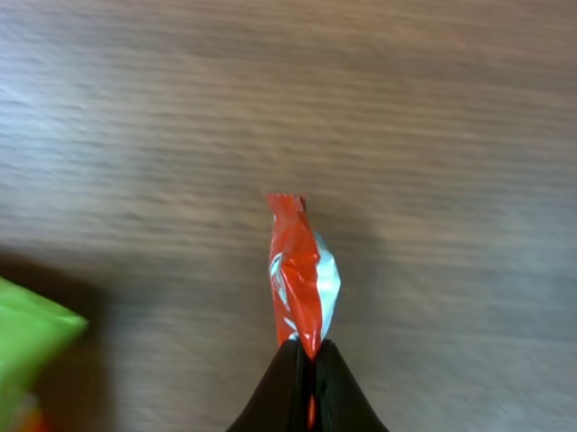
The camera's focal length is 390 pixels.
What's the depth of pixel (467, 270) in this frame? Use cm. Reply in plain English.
Close to 10.9 cm.
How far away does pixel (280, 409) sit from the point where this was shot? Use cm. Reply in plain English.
It's 6.1 cm away.
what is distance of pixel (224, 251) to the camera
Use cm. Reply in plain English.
Pixel (224, 251) sits about 10.9 cm away.
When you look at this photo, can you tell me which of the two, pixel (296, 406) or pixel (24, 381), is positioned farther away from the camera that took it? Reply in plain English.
Pixel (24, 381).
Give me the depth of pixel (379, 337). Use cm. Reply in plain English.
The camera is 11.1 cm from pixel (379, 337).
